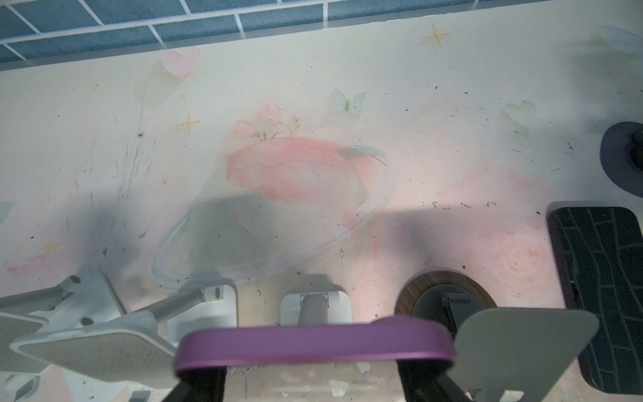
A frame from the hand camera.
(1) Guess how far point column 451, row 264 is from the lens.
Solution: about 22cm
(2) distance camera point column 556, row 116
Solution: about 25cm
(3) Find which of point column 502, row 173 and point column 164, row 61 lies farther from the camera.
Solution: point column 164, row 61
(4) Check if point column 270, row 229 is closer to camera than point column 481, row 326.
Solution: no
